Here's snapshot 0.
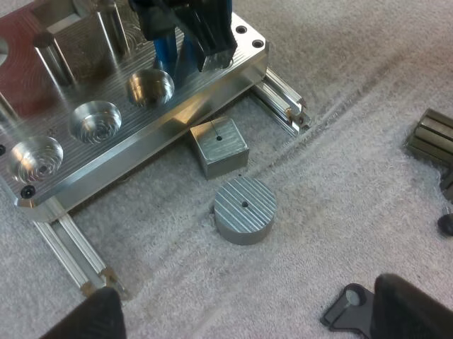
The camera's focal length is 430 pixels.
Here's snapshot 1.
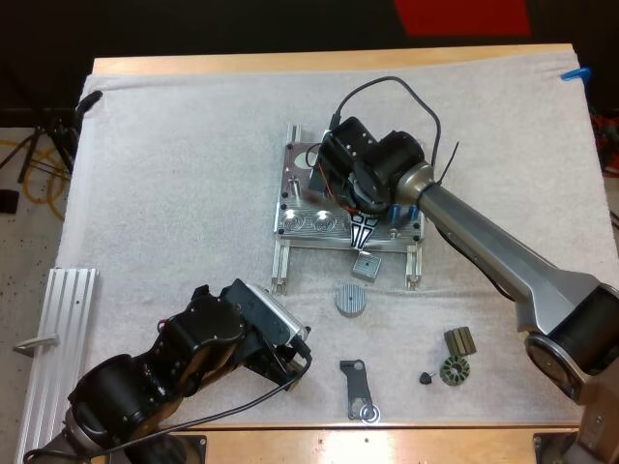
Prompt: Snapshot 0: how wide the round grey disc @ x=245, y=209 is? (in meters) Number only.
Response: 0.050

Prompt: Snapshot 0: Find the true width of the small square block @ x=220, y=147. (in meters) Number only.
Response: 0.043

